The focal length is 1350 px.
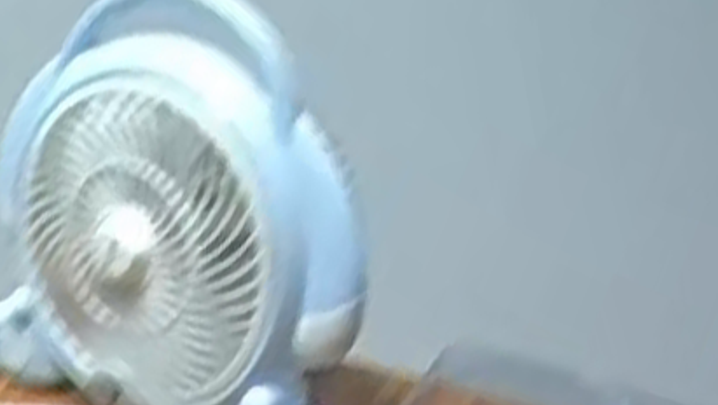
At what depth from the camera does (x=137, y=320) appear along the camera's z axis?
786 mm

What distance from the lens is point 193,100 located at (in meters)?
0.759

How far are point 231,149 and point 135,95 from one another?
69 mm

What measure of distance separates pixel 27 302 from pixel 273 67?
0.243 meters

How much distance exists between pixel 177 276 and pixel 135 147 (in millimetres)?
80

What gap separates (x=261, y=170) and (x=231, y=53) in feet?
0.220

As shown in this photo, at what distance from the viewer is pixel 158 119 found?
76.6cm

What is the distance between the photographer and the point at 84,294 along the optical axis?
0.804m

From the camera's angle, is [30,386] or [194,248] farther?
[30,386]

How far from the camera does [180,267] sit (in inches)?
30.00

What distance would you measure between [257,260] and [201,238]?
0.168 ft

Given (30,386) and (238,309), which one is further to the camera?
(30,386)

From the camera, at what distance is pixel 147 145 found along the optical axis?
77.5 centimetres

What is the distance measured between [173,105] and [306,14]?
11.91 inches

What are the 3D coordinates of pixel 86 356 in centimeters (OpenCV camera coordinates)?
(-16.4, 9.3, 81.1)

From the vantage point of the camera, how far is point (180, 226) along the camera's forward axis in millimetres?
767

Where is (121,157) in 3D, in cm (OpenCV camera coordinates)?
(-13.8, -2.6, 78.3)

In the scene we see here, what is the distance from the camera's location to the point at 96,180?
2.602 ft

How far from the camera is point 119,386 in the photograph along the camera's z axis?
0.805 metres

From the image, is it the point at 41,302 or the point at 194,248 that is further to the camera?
the point at 41,302

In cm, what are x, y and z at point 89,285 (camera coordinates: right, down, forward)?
(-15.9, 4.9, 79.6)
